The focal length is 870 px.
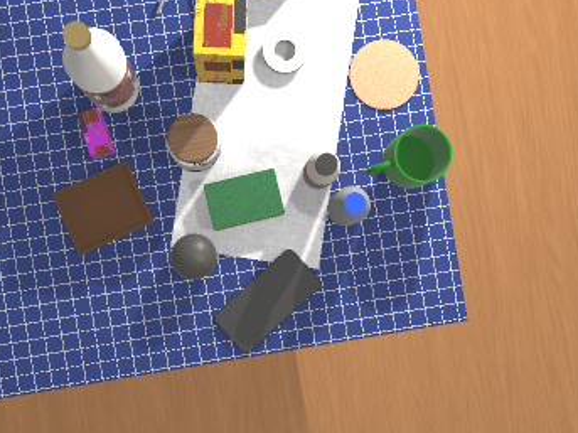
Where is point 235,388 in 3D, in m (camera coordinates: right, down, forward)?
(-0.118, 0.376, 1.899)

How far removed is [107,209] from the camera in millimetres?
1286

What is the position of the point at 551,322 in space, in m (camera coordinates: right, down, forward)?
(0.586, 0.237, 1.949)

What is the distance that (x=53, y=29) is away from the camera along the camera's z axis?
129.8 cm

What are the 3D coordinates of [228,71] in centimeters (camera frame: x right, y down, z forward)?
(-8.5, -20.1, 122.5)

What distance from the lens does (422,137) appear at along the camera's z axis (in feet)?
4.273

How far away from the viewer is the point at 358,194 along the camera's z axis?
119.5cm

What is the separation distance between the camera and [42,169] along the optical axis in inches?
50.65

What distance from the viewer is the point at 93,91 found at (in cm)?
114.0

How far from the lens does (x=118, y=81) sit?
1142 mm

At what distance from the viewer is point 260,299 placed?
1287 millimetres

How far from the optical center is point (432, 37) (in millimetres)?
1967

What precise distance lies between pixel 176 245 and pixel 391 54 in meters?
0.431
